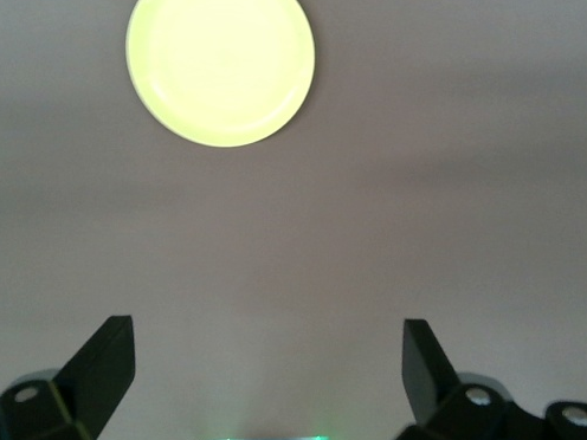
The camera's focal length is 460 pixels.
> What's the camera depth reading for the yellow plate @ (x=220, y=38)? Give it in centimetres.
46.3 cm
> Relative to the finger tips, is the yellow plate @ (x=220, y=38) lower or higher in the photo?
higher
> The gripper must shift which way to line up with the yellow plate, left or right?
left
